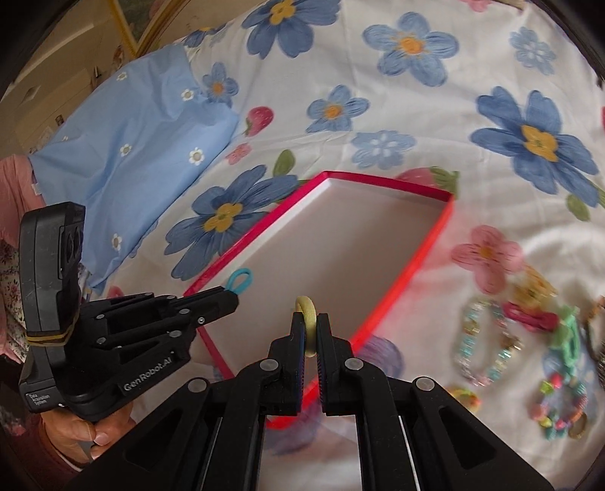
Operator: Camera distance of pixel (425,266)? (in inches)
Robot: ~8.0 inches
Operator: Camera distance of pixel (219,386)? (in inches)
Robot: ~2.6 inches
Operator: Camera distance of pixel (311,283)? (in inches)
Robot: ~9.7 inches
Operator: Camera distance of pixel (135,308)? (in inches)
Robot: ~5.5 inches
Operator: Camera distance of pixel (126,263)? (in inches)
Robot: ~17.6 inches
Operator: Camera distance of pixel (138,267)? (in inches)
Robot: ~16.3 inches
